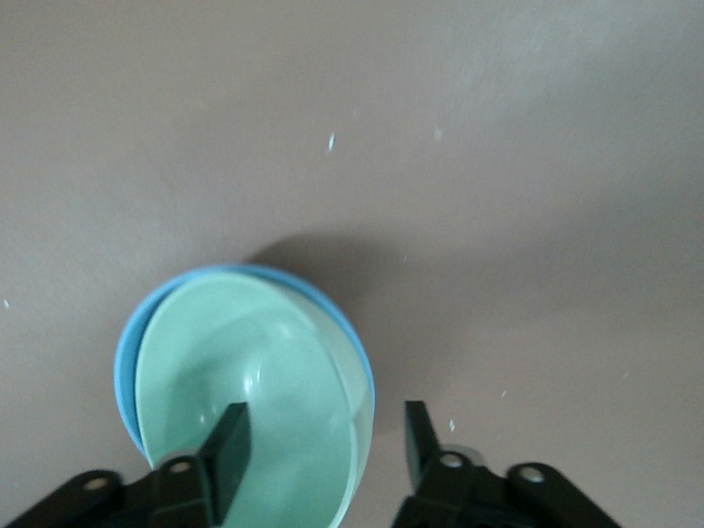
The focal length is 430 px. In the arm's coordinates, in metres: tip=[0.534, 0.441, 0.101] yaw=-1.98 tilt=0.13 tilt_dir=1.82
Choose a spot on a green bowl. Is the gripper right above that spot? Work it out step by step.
Green bowl: at (231, 338)
Where the gripper would land: (334, 392)
Gap right in the picture ≈ -0.059 m
Gap up in the picture ≈ 0.010 m
Picture right, in the arm's axes = (cos(yaw), sin(yaw)) = (cos(-1.98), sin(-1.98)) = (-0.398, -0.917)
Picture up, in the arm's axes = (-sin(yaw), cos(yaw)) = (0.917, -0.398)
Move = gap right * picture right + gap up * picture up = -0.059 * (-0.398, -0.917) + 0.010 * (0.917, -0.398) = (0.033, 0.050) m
New position = tip + move = (0.534, 0.441) + (0.033, 0.050) = (0.567, 0.491) m
Length of the move = sqrt(0.033^2 + 0.050^2) = 0.060 m
Lined up (within 0.02 m)? 0.060 >= 0.02, so no
